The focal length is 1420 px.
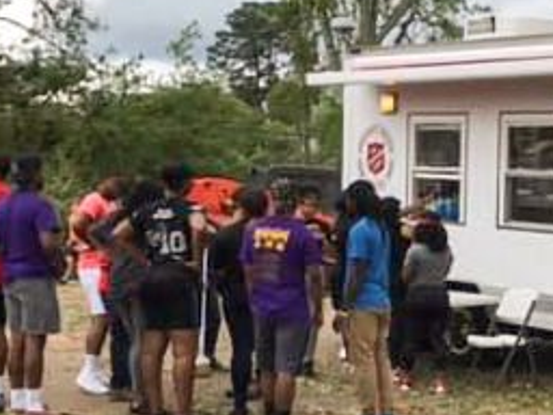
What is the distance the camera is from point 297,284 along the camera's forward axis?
892 cm

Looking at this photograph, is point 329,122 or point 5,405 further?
point 329,122

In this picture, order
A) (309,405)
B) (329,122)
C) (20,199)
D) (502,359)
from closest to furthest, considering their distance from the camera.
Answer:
1. (20,199)
2. (309,405)
3. (502,359)
4. (329,122)

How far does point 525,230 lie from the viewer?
1168 cm

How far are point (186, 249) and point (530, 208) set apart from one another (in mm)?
3693

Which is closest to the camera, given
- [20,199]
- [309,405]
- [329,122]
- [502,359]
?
[20,199]

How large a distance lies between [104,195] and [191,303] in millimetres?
1928

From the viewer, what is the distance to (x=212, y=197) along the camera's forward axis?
25.7 meters

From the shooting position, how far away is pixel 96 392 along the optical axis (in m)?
11.0

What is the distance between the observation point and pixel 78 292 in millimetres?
20879

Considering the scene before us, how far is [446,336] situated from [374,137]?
231 centimetres

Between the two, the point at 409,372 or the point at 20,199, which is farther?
the point at 409,372

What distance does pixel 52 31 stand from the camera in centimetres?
3929

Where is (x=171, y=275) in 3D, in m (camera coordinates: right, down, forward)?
(-0.64, 0.42, 9.07)

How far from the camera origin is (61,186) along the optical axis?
106 ft

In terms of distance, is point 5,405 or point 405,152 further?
point 405,152

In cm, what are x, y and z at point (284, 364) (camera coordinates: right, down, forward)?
(5, 97, 892)

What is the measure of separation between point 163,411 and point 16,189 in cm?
174

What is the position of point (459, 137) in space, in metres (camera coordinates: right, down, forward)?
(1.60, -0.62, 12.40)

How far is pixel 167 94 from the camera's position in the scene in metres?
41.2

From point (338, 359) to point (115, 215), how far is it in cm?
420

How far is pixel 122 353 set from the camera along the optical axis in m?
10.7

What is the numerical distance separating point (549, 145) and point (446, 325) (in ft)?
5.64
